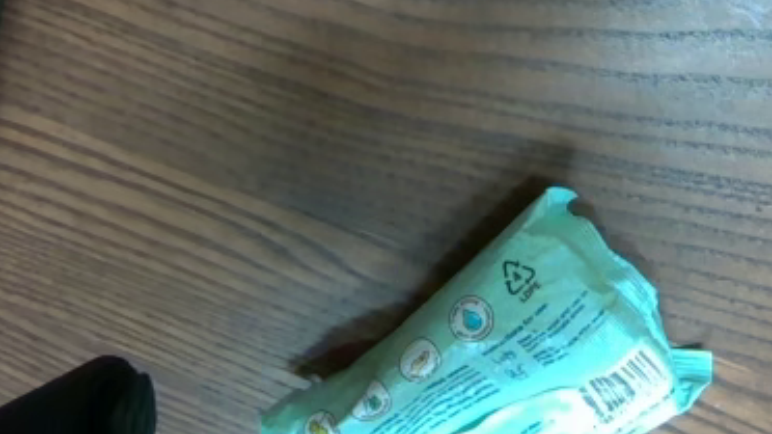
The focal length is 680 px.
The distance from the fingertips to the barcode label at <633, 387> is 0.118 m.
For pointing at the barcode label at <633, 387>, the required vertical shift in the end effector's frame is down.
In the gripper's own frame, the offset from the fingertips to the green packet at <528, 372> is 0.019 m right, 0.068 m down and 0.076 m forward.
